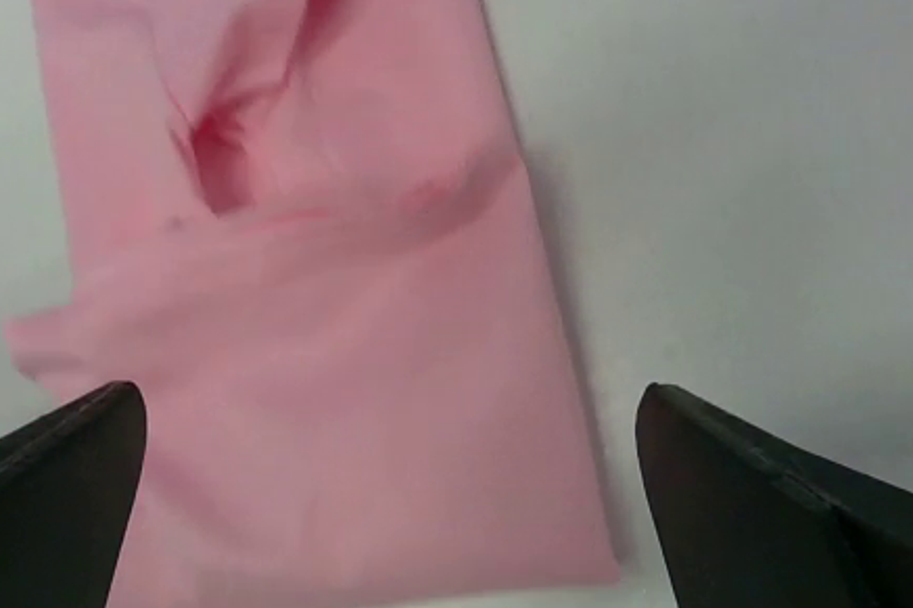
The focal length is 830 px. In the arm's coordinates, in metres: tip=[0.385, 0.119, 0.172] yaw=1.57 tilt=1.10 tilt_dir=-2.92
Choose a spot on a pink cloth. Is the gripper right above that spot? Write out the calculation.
Pink cloth: at (308, 262)
Spot straight below the gripper: (561, 416)
Error right in the image ≈ -0.091 m
Error up in the image ≈ 0.059 m
Image right, in the arm's axes = (cos(yaw), sin(yaw)) = (cos(1.57), sin(1.57)) = (0.001, 1.000)
Image up, in the arm's axes = (-sin(yaw), cos(yaw)) = (-1.000, 0.001)
Move = error right × image right + error up × image up = -0.091 × (0.001, 1.000) + 0.059 × (-1.000, 0.001) = (-0.059, -0.091) m
Goal = tip + move = (0.385, 0.119) + (-0.059, -0.091) = (0.326, 0.028) m
Length of the move = √((-0.059)² + (-0.091)²) = 0.108 m
Lined up (within 0.02 m)? 0.108 ≥ 0.02, so no
